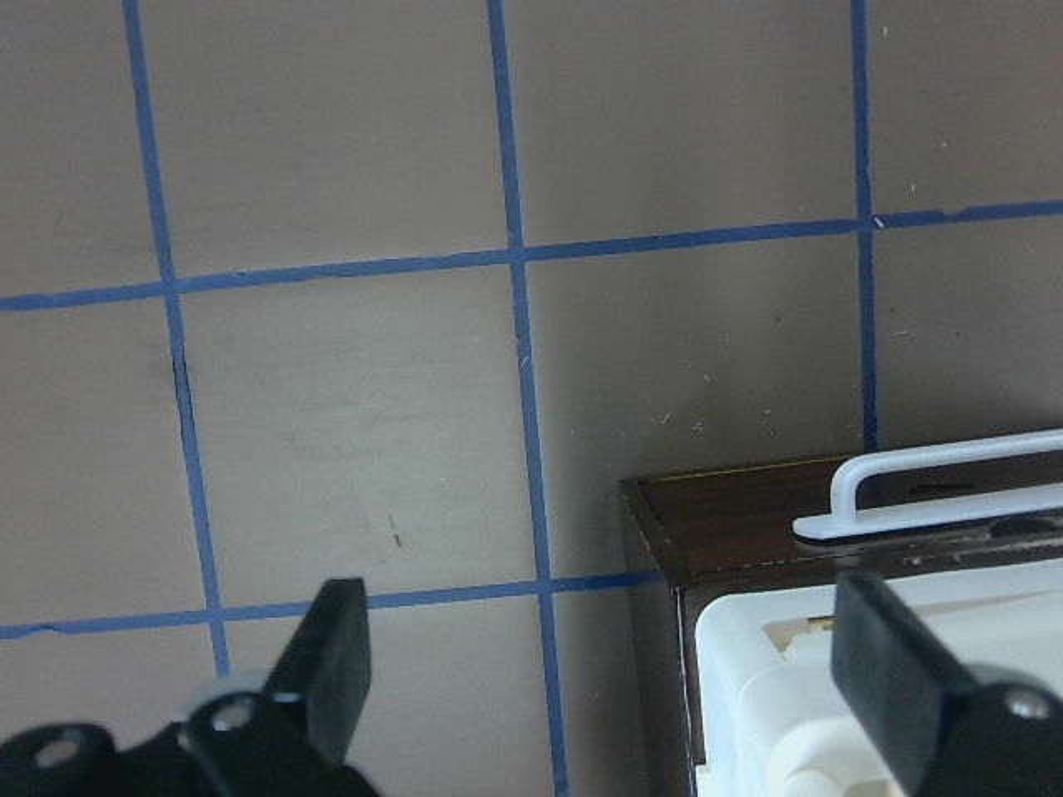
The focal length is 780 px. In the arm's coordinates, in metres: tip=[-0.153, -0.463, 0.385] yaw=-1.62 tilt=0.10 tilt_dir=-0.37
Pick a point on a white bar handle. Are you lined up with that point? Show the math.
White bar handle: at (842, 522)
Going straight down, the gripper lands at: (557, 390)
Gap right in the picture ≈ 0.136 m
Gap up in the picture ≈ -0.049 m
Picture right, in the arm's axes = (cos(yaw), sin(yaw)) = (cos(-1.62), sin(-1.62)) = (-0.049, -0.999)
Picture up, in the arm's axes = (-sin(yaw), cos(yaw)) = (0.999, -0.049)
Move = gap right * picture right + gap up * picture up = 0.136 * (-0.049, -0.999) + (-0.049) * (0.999, -0.049) = (-0.056, -0.133) m
Goal = tip + move = (-0.153, -0.463) + (-0.056, -0.133) = (-0.209, -0.596) m
Length of the move = sqrt((-0.056)^2 + (-0.133)^2) = 0.144 m
Lined up (within 0.02 m)? 0.144 >= 0.02, so no
